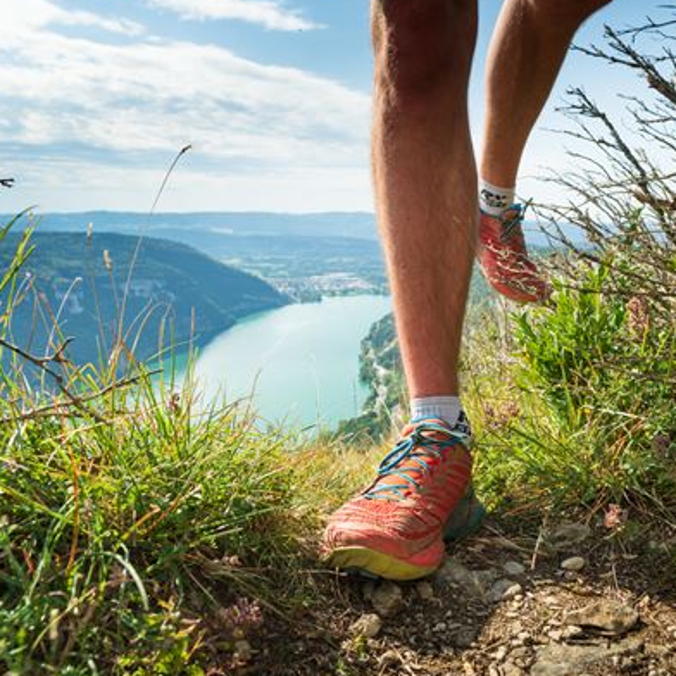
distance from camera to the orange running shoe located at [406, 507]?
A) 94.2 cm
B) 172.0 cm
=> A)
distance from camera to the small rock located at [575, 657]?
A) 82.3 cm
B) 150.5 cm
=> A)
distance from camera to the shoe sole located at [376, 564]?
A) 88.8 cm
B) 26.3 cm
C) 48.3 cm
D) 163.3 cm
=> A)
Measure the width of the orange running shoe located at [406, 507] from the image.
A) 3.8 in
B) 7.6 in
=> A)
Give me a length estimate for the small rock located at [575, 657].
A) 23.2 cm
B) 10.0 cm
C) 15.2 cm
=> B)
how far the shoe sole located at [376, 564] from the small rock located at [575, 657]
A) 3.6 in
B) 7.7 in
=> B)
